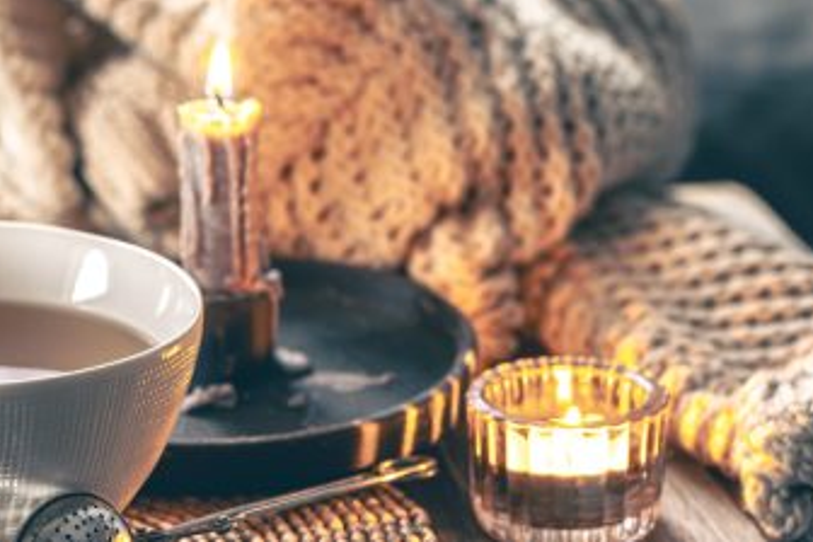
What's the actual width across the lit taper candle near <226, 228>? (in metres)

0.019 m

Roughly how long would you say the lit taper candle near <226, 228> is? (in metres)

0.082 m

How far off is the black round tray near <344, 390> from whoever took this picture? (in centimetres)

86.5 cm

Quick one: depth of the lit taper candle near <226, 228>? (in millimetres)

851 mm

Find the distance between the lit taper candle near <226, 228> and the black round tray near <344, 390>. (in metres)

0.052 m

